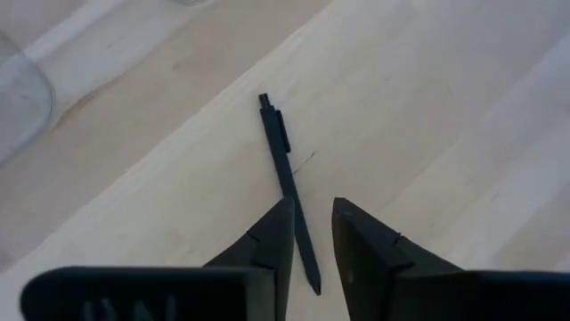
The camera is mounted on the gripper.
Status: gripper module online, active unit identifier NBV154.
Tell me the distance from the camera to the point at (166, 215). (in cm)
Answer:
19.2 centimeters
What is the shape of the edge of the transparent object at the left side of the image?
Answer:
Curved and rounded
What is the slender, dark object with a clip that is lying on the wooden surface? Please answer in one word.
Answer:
Pen
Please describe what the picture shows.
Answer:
A dark pen lies on a light wooden surface beneath the black jaws of a gripper, with part of a transparent object visible at the left edge.
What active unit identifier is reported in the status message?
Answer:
The reported active unit identifier is NBV154.
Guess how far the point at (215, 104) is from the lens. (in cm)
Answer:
19.5 centimeters
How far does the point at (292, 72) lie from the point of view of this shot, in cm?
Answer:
20.3 centimeters
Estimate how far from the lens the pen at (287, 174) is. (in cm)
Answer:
20.2 centimeters
